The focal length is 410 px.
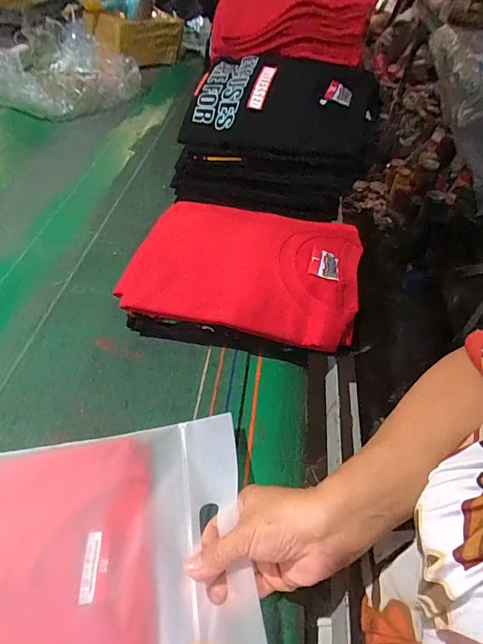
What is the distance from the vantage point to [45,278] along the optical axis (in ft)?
1.839

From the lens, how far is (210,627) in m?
0.297

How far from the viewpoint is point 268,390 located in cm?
47.1

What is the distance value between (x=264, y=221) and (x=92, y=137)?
1.759 feet

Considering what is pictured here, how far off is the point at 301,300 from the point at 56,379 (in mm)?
294

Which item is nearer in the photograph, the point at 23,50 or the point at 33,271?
the point at 33,271

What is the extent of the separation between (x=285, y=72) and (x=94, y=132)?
44.0 cm

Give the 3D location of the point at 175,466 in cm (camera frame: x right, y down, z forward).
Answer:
(-6.1, 13.5, 38.1)

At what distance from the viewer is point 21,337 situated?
1.635 feet

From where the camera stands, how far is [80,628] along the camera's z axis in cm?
29.6

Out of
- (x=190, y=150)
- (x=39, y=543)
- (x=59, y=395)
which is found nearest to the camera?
(x=39, y=543)

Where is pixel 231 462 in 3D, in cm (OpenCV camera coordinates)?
(-0.9, 12.9, 37.5)

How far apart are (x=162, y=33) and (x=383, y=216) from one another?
1.862m

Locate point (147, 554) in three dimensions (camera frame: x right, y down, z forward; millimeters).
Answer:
(-76, 187, 328)

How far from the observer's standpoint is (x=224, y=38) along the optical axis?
27.99 inches

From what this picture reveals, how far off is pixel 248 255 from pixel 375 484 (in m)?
0.308

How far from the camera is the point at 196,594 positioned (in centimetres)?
30.9

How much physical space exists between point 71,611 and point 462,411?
1.093 feet

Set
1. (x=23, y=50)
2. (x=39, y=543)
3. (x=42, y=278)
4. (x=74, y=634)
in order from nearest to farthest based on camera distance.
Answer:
(x=74, y=634), (x=39, y=543), (x=42, y=278), (x=23, y=50)

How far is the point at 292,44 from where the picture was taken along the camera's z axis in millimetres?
689

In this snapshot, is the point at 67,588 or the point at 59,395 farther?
the point at 59,395

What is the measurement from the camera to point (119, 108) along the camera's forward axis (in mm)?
927

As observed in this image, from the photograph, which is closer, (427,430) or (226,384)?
(427,430)
